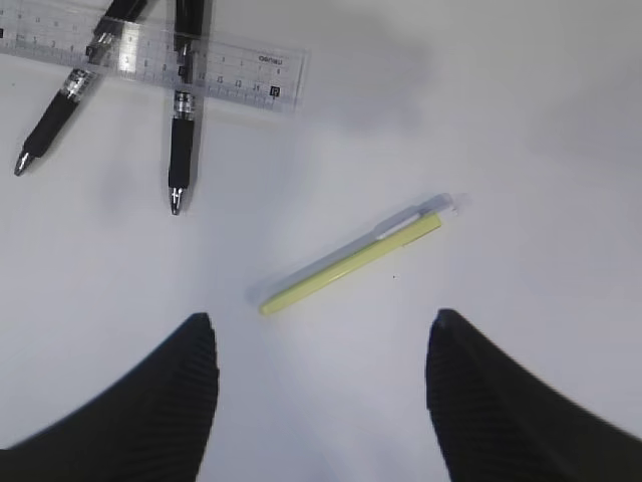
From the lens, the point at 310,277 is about 0.286 meters away.
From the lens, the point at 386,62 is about 0.274 meters away.
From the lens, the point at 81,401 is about 0.306 meters away.
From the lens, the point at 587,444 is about 0.067 meters away.
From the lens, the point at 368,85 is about 0.276 meters away.
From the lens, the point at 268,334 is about 0.298 meters away.
